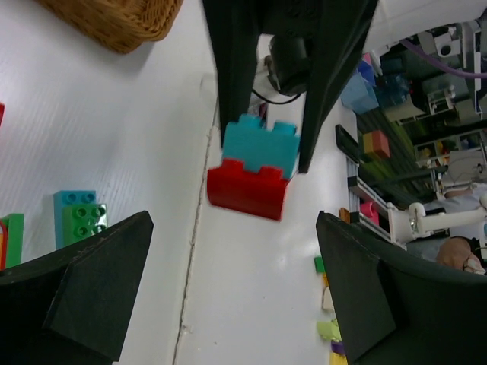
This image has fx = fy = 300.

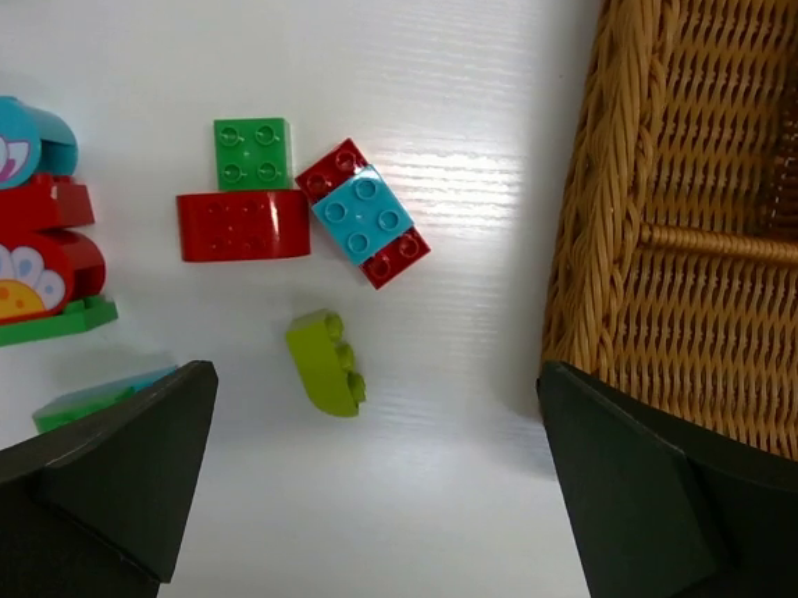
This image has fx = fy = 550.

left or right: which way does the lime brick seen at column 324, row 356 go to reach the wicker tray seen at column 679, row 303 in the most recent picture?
right
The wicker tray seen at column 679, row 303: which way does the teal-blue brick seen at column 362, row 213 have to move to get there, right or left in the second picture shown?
right
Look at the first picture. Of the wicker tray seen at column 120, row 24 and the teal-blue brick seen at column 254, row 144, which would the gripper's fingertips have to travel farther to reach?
wicker tray
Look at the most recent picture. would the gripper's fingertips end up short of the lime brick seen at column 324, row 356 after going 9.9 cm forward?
Nope
